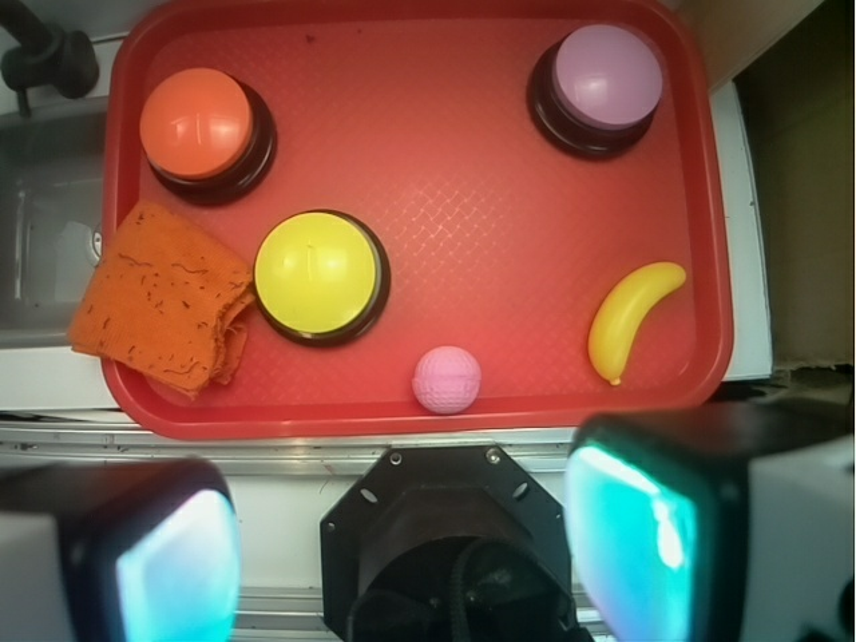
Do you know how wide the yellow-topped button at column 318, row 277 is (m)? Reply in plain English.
The width across the yellow-topped button at column 318, row 277 works out to 0.079 meters.
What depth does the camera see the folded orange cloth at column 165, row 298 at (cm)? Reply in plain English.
From the lens, the folded orange cloth at column 165, row 298 is about 25.1 centimeters away.
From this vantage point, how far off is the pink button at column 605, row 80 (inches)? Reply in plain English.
Along the camera's viewing axis, the pink button at column 605, row 80 is 10.3 inches out.
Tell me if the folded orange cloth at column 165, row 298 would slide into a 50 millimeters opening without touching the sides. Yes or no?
No.
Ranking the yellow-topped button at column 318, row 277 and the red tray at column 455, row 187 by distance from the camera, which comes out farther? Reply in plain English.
Between the yellow-topped button at column 318, row 277 and the red tray at column 455, row 187, the more distant from the lens is the red tray.
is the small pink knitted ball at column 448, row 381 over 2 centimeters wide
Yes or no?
Yes.
